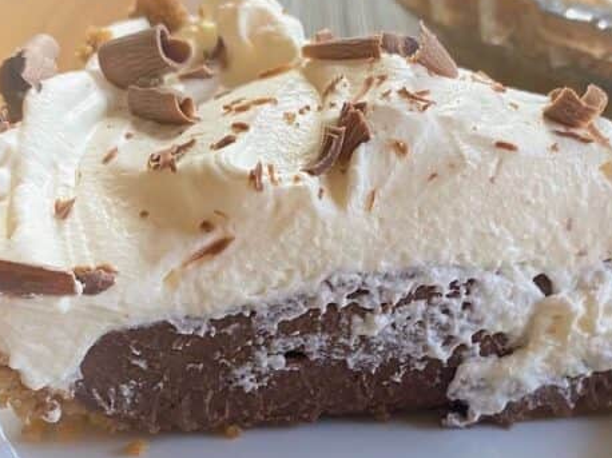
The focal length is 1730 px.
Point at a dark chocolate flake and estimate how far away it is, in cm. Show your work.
Location: (27, 72)
Endpoints: (8, 118), (50, 36)
Span in pixels = √((50 − 8)² + (118 − 36)²) = 92 px
Physical span ≈ 1.5 cm
Distance = focal length × physical span / span in pixels = 1730 × 1.5 / 92 = 28.2 cm
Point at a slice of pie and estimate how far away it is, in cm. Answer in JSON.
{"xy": [310, 233], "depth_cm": 26.5}
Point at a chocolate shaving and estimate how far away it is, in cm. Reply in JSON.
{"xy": [12, 277], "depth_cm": 25.1}
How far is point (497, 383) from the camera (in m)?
0.281
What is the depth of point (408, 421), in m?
0.284
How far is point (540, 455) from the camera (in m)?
0.275
